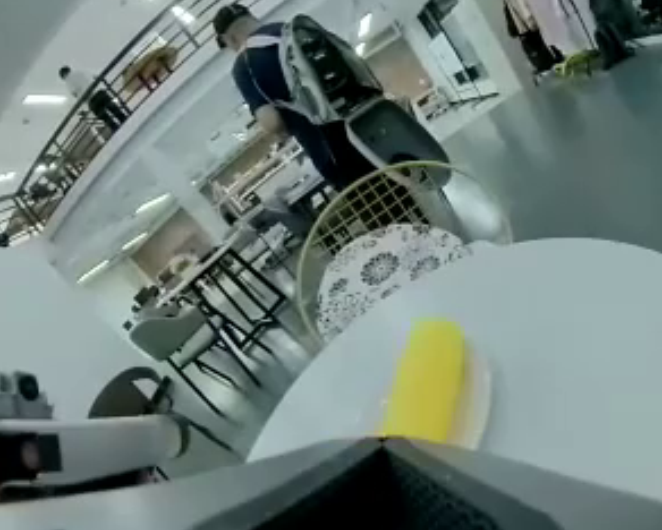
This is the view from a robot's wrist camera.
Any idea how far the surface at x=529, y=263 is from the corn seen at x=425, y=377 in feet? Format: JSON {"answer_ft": 0.6}
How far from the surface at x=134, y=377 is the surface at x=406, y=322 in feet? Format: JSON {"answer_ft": 7.0}
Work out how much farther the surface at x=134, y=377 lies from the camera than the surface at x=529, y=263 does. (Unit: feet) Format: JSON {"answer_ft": 5.4}
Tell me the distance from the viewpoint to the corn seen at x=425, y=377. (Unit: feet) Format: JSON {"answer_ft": 0.8}
